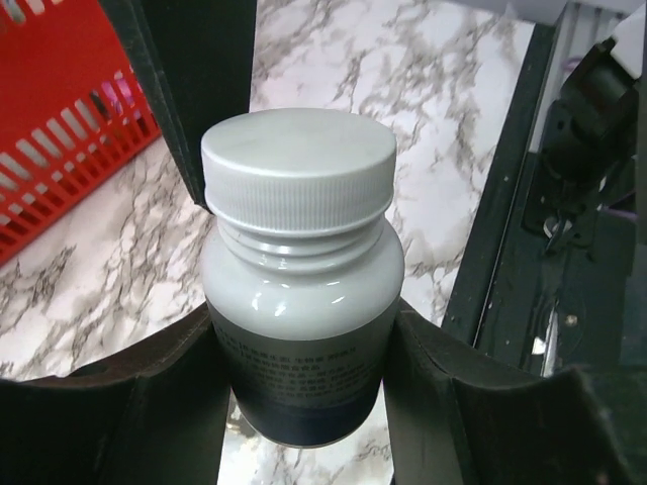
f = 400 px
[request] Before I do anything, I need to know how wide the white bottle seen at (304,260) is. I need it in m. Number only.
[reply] 0.046
